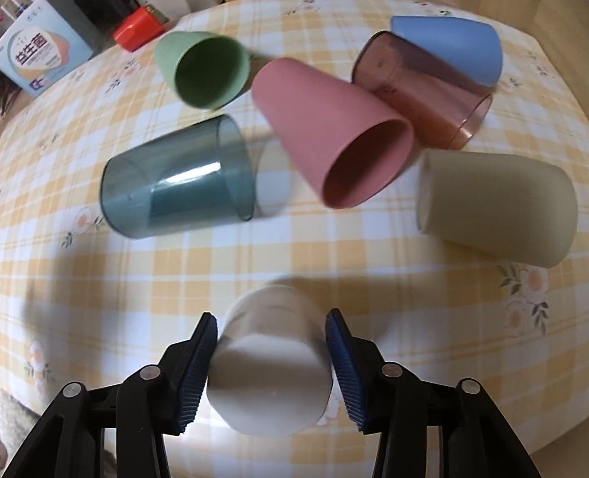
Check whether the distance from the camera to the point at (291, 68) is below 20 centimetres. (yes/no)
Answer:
yes
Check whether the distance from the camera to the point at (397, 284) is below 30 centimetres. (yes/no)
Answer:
yes
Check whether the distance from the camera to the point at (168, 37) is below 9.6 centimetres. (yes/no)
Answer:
no
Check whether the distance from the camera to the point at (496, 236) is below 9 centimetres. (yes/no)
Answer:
no
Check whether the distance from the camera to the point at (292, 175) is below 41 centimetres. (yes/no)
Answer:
yes
